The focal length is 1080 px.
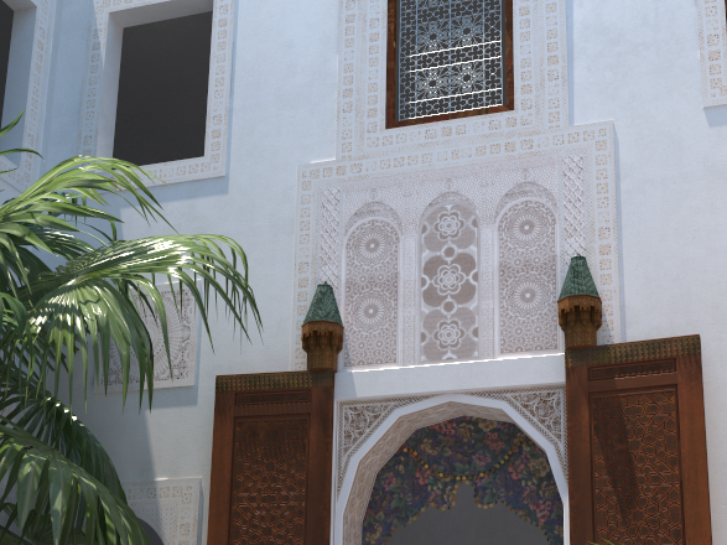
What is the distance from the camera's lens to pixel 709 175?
15.9 ft

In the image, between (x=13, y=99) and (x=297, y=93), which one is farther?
(x=13, y=99)

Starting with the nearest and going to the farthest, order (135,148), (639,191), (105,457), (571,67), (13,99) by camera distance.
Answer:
(105,457), (639,191), (571,67), (13,99), (135,148)

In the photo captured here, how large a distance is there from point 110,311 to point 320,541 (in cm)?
149

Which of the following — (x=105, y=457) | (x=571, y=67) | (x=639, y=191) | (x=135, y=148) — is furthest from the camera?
(x=135, y=148)

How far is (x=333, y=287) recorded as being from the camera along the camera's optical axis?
5.26m

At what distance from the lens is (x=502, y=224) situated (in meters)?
5.09

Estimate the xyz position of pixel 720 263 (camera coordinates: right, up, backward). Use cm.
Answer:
(154, 4, -467)

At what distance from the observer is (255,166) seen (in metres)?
5.68

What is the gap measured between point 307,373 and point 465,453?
827 millimetres

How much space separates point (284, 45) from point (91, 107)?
3.76 ft

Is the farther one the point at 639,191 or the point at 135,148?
the point at 135,148

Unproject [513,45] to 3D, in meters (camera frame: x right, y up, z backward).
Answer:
(0.73, 1.08, -5.43)

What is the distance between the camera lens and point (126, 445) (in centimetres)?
534

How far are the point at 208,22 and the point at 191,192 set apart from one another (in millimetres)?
1995

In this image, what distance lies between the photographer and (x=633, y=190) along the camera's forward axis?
4.94 m

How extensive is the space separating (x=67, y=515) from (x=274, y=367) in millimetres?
1218

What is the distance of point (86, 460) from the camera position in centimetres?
507

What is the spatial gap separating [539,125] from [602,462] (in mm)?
1670

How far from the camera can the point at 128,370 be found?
384cm

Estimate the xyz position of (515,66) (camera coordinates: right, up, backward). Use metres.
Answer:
(0.74, 0.98, -5.37)

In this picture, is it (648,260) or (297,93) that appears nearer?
(648,260)

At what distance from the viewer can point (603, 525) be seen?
14.2 feet
